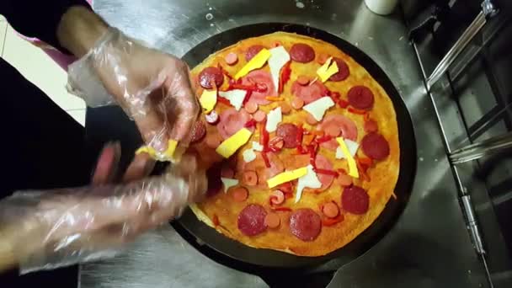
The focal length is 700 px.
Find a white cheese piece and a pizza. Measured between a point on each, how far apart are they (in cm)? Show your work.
White cheese piece: at (277, 63), depth ≈ 107.3 cm
Pizza: at (293, 145), depth ≈ 102.8 cm
Difference in the image plane ≈ 12.7 cm
Depth difference = 107.3 − 102.8 = 4.5 cm
Distance = √(difference in the image plane² + depth difference²) = √(12.7² + 4.5²) = 13.5 cm
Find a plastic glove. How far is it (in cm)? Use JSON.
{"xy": [139, 88], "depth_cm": 87.4}
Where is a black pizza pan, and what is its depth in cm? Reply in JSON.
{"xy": [363, 240], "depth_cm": 97.6}
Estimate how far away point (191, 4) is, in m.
1.135
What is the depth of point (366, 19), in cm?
112.5
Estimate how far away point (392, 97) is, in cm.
105.8
